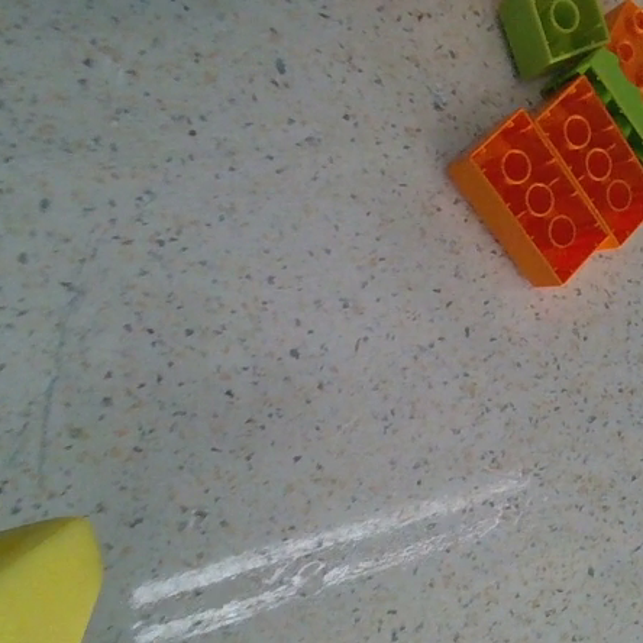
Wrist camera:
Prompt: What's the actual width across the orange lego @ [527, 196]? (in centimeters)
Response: 3.7 cm

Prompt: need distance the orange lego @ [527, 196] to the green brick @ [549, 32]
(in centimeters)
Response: 6.7 cm

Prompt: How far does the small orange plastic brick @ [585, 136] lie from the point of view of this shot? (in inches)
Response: 8.8 in

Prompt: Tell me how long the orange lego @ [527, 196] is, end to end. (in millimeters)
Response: 63 mm

